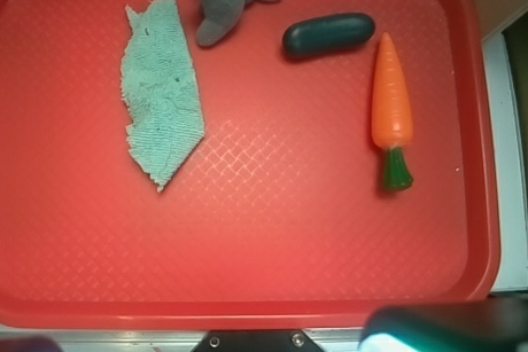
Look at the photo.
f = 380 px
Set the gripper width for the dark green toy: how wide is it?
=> approximately 1.0 inches
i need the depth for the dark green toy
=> approximately 10.9 inches
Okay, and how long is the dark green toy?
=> approximately 2.8 inches
